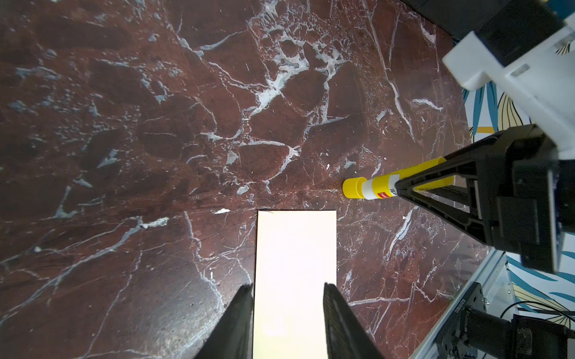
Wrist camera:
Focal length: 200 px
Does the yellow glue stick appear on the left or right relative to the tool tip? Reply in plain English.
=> Pretty sure it's right.
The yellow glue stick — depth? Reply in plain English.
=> It's roughly 234 millimeters from the lens.
